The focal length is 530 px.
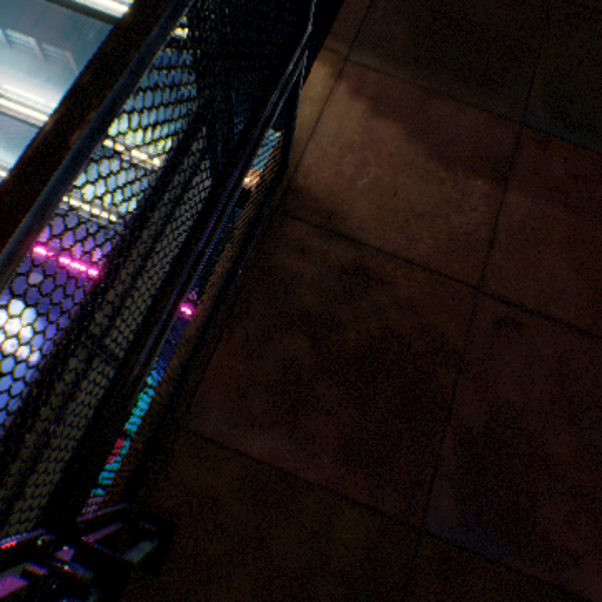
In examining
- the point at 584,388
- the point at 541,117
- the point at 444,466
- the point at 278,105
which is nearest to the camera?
the point at 278,105

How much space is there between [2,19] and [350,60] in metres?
20.6

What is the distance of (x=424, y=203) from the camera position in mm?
3788

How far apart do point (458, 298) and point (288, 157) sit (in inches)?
58.4

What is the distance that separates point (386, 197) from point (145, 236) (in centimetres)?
205

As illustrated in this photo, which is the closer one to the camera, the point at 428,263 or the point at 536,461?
the point at 536,461

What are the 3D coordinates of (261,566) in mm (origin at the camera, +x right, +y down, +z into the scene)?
(-211, 1397, 3065)

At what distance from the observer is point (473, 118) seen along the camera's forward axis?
404 centimetres

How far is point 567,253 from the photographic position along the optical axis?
12.4ft

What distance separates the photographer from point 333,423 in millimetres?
3306

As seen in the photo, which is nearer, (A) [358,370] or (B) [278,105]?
(B) [278,105]

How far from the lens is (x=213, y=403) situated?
3.27 meters

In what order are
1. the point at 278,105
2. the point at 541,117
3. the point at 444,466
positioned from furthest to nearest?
the point at 541,117 → the point at 444,466 → the point at 278,105

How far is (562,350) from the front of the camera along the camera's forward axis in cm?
358

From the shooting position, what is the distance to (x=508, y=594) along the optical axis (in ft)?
10.3

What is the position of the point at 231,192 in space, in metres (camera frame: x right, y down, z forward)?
(-0.30, -0.49, 2.30)

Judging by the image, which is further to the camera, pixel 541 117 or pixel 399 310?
pixel 541 117

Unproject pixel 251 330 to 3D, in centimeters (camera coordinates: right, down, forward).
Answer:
(-31, 16, 341)

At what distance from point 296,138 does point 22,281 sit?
13966mm

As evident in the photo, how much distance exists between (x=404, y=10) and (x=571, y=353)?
304 cm

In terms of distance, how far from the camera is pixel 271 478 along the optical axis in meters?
3.19

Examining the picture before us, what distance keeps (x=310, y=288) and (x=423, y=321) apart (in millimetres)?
772

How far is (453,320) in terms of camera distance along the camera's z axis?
3564 mm
